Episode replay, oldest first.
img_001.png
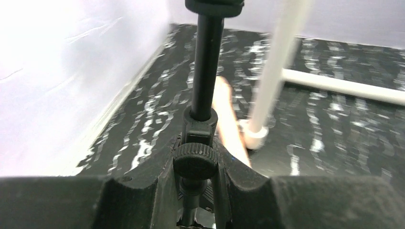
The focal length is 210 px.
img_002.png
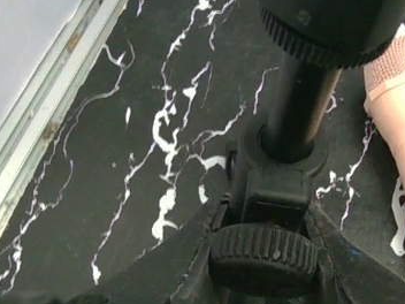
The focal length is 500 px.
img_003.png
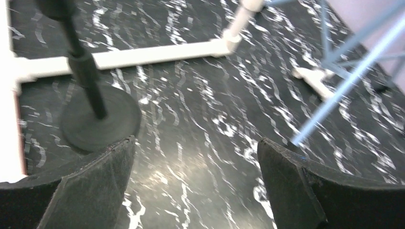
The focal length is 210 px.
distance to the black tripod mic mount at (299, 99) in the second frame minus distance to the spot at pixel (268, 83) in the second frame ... -20.9 cm.
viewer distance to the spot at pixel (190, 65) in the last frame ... 39.6 cm.
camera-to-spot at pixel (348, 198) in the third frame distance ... 6.0 cm.
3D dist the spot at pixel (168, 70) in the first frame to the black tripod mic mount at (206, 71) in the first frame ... 43.2 cm.
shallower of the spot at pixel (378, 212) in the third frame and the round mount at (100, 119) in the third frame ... The spot at pixel (378, 212) in the third frame.
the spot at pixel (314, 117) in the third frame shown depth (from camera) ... 33.1 cm.
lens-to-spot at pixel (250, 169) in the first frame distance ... 8.9 cm.
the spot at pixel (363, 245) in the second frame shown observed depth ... 25.6 cm.
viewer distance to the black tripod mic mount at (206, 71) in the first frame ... 8.6 cm.
